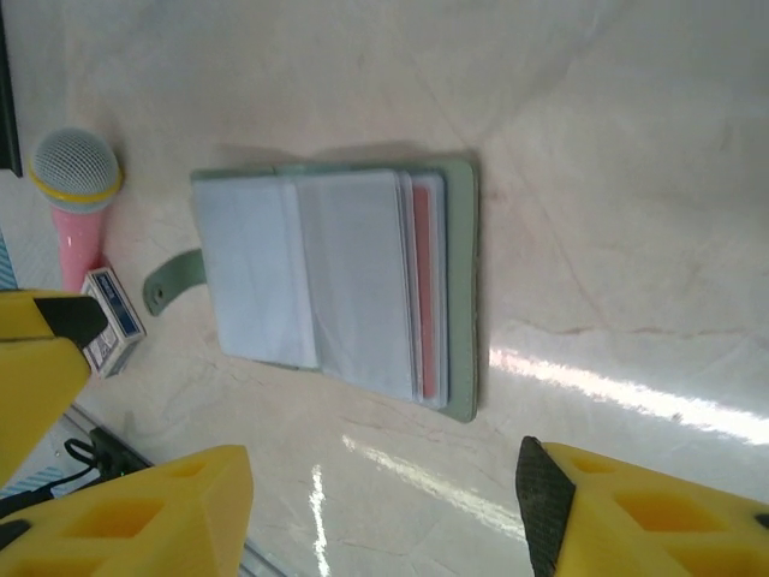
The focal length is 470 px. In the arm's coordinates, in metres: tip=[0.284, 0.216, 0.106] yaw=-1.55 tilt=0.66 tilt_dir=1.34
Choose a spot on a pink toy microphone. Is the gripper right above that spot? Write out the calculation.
Pink toy microphone: pixel (72, 192)
Where the gripper would land: (549, 323)
Gap right in the image: about -0.292 m
Gap up in the image: about 0.034 m
Image right, in the arm's axes = (cos(yaw), sin(yaw)) = (cos(-1.55), sin(-1.55)) = (0.021, -1.000)
Image up, in the arm's axes = (-sin(yaw), cos(yaw)) = (1.000, 0.021)
Move = gap right * image right + gap up * image up = -0.292 * (0.021, -1.000) + 0.034 * (1.000, 0.021) = (0.028, 0.293) m
Goal = tip + move = (0.284, 0.216) + (0.028, 0.293) = (0.312, 0.509) m
Distance to move = sqrt(0.028^2 + 0.293^2) = 0.294 m
Lined up (within 0.02 m)? 0.294 >= 0.02, so no
